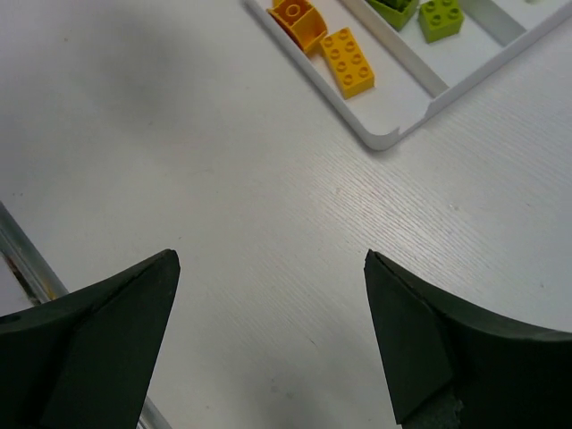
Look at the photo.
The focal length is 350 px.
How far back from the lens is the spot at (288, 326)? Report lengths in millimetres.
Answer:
Its depth is about 327 millimetres.
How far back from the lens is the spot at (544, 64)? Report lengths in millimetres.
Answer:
Its depth is about 319 millimetres.
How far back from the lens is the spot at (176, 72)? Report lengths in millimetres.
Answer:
Its depth is about 414 millimetres.
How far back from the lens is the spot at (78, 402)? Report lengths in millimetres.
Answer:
Its depth is about 79 millimetres.
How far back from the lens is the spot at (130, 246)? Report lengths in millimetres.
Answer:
Its depth is about 384 millimetres.
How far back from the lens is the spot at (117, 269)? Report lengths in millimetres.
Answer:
Its depth is about 382 millimetres.
